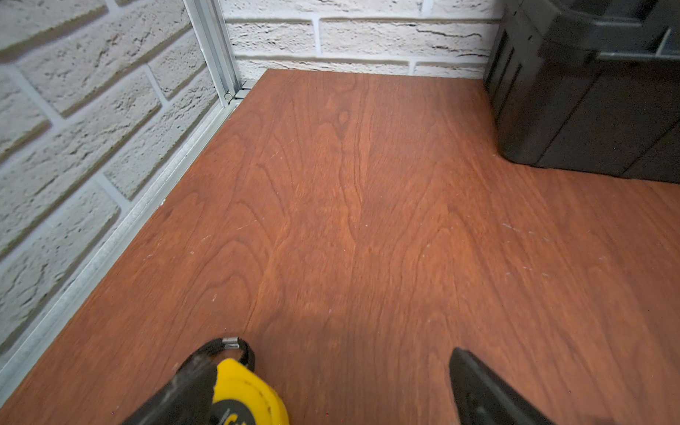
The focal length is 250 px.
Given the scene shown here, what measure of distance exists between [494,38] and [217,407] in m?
0.462

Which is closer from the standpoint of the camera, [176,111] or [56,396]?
[56,396]

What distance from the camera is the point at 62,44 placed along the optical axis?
0.696 feet

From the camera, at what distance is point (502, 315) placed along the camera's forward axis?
0.163 metres

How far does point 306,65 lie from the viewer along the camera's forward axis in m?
0.409

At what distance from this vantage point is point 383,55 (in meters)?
0.380

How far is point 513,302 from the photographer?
6.62 inches

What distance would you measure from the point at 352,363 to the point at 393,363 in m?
0.024

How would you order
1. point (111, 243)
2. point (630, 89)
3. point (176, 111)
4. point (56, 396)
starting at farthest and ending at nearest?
point (176, 111)
point (111, 243)
point (630, 89)
point (56, 396)

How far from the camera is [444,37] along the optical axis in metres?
0.351

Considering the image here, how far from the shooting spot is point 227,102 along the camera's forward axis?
0.418 m

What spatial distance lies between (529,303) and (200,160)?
321 mm

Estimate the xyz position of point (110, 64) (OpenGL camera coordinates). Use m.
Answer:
(-0.235, 0.142, -0.253)

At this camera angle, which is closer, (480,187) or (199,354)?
(199,354)

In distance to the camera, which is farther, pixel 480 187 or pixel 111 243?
pixel 111 243

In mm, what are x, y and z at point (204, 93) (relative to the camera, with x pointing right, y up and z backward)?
(-214, 176, -392)

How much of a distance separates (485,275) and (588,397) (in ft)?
0.246

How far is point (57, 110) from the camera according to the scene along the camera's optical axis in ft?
0.696

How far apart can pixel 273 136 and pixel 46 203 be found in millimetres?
209

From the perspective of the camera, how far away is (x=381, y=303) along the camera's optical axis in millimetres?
169

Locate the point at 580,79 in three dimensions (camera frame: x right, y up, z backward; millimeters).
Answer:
(170, 88, -180)

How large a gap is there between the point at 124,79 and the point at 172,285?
0.231 m

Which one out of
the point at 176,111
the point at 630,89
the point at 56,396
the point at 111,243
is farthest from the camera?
the point at 176,111
